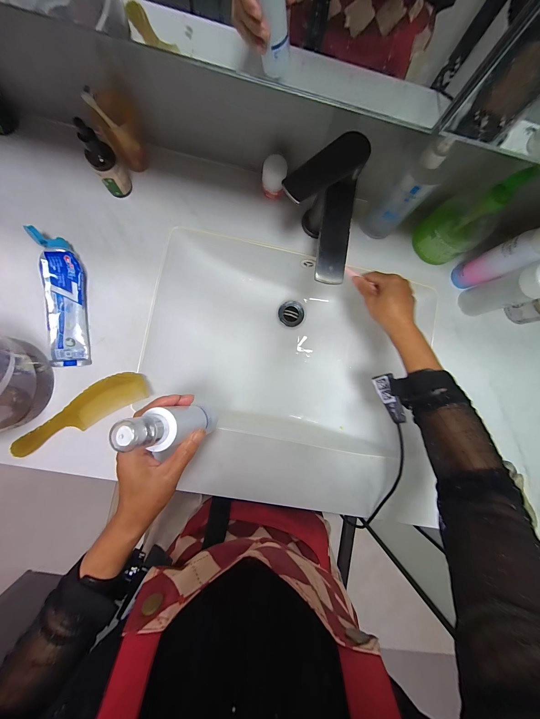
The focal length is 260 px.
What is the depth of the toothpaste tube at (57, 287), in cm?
39.1
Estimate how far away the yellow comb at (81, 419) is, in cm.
39.6
